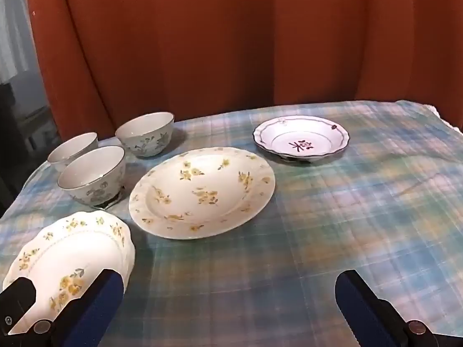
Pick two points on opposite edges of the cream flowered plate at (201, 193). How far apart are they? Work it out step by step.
Real span ≈ 20.3 cm
Opposite edges: (129, 207), (274, 178)
Span in pixels = √((274 - 129)² + (207 - 178)²) = 148 px
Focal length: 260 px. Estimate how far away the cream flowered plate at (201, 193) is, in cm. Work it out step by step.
Depth = focal length · real span / span in pixels = 260 · 20.3 / 148 = 35.7 cm
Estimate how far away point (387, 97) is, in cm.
58.4
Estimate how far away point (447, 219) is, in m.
0.268
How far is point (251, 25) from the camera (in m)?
0.482
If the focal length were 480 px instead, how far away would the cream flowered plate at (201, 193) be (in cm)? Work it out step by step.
Depth = focal length · real span / span in pixels = 480 · 20.3 / 148 = 65.8 cm
